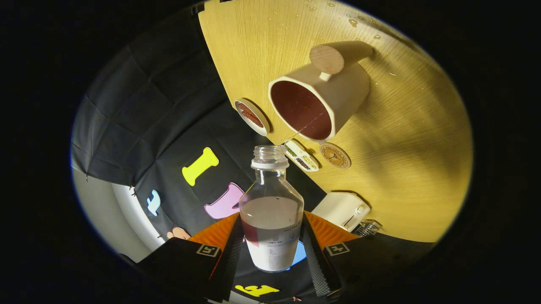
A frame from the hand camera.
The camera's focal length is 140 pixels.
The z-distance from the camera to the surface at (201, 183) is 31 inches.
From the surface at (310, 201) to the surface at (178, 101) it is 43 inches.
A string stretched from the surface at (201, 183) to the surface at (337, 248) would measure 35 inches.
